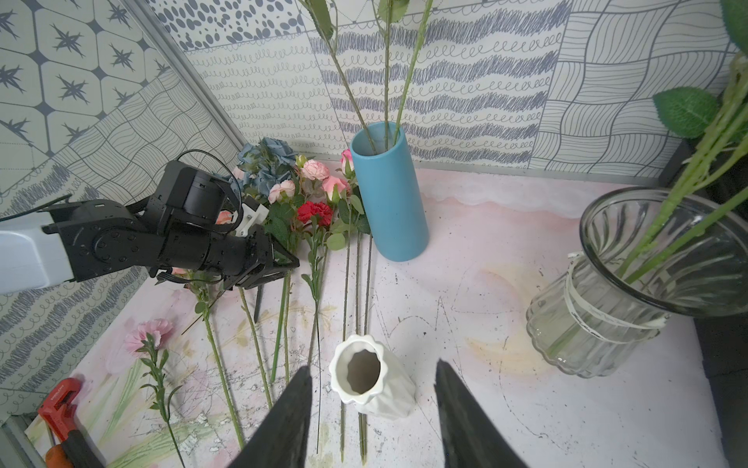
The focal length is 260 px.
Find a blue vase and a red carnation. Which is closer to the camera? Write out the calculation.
Blue vase: pixel (385, 172), depth ≈ 32.3 cm
Red carnation: pixel (310, 208), depth ≈ 50.8 cm
Compare the depths: 32.3 < 50.8
Closer to the camera: blue vase
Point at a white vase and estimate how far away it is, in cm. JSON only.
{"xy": [357, 381], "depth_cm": 24.3}
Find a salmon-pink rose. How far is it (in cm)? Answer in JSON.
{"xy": [286, 187], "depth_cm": 55.2}
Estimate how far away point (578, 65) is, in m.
0.375
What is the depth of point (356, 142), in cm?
34.2
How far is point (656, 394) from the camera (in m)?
0.295
